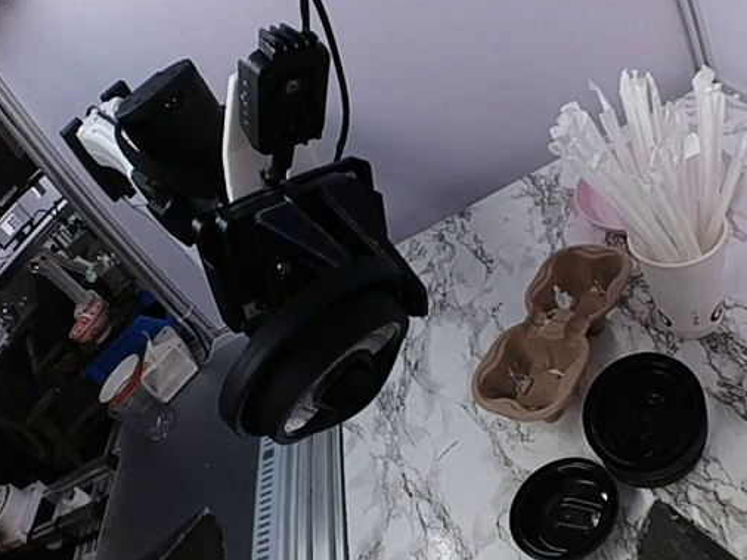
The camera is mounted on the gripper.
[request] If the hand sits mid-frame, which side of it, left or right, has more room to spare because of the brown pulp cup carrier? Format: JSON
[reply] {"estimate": "left"}
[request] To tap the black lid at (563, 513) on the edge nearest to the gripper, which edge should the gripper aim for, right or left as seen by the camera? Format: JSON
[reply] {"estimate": "left"}
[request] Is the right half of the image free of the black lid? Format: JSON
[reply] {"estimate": "no"}
